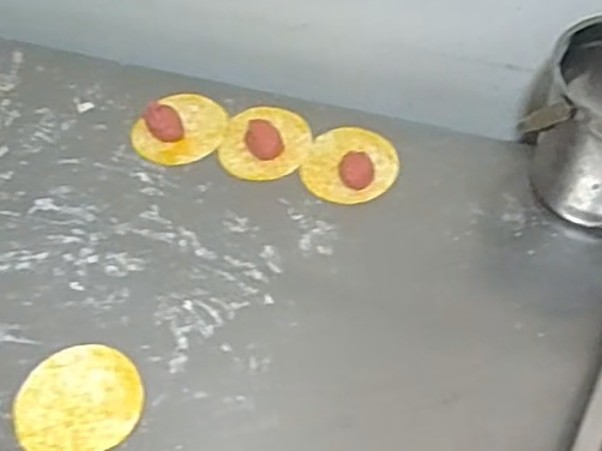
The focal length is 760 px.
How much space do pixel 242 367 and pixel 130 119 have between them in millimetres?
276

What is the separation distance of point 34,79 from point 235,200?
0.819ft

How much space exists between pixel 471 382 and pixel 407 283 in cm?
9.4

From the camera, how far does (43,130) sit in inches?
27.90

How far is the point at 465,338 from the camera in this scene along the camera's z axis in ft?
1.927

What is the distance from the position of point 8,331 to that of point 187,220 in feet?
0.549

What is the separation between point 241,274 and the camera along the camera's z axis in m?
0.622

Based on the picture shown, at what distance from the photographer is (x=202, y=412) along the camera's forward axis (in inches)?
21.75

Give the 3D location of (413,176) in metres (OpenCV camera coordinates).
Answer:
(0.100, -0.043, 0.684)

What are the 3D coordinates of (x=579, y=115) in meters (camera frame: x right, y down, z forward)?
(0.203, -0.080, 0.557)

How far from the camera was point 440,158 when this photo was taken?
0.700 meters

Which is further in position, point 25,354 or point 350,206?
point 350,206

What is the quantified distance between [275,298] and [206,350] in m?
0.070

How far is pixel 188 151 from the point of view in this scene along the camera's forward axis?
69.5cm

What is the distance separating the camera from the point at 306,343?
0.587 metres

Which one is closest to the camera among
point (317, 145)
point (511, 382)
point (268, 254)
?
point (511, 382)

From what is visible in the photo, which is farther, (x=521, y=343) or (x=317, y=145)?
(x=317, y=145)

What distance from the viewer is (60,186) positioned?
2.200ft

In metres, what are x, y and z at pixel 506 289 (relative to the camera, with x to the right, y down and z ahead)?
(0.164, 0.051, 0.614)

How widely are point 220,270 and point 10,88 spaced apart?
0.983ft

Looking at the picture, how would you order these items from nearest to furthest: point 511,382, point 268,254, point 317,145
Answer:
point 511,382 → point 268,254 → point 317,145

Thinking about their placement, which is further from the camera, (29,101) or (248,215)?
(29,101)

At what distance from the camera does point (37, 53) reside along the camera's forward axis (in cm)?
76.0
